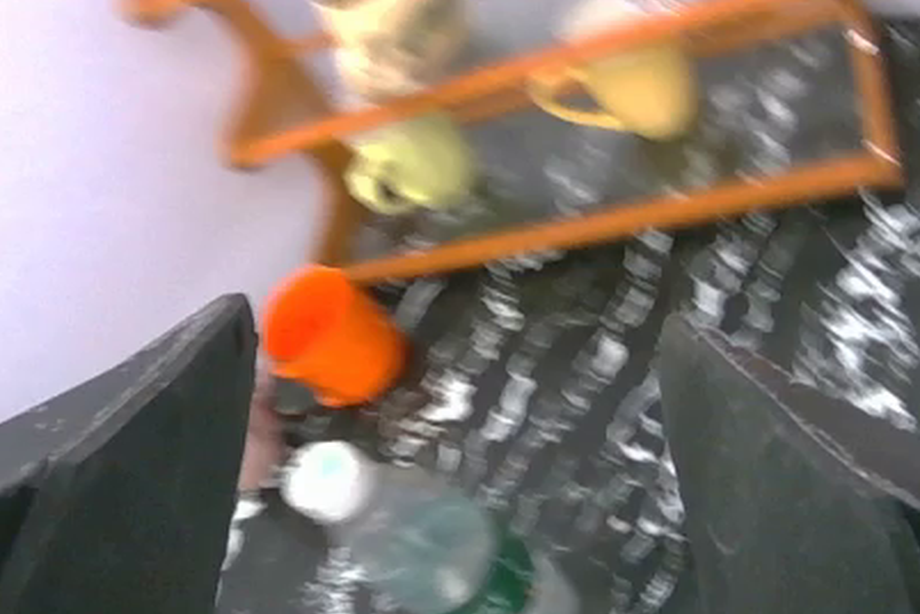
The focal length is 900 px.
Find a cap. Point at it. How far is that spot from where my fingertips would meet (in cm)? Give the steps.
Where the fingertips would meet: pixel (449, 331), depth: about 14.9 cm
Cap: pixel (330, 479), depth: about 39.8 cm
Ahead = object depth - fingertip depth = 39.8 - 14.9 = 24.9 cm
Right of the fingertips: about -5.6 cm
Down from the fingertips: about 9.9 cm
Total distance = sqrt(ahead^2 + right^2 + down^2) = sqrt(24.9^2 + (-5.6)^2 + 9.9^2) = 27.4 cm
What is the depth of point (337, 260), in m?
0.837
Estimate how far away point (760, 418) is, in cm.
9.9
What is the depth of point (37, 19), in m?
0.716
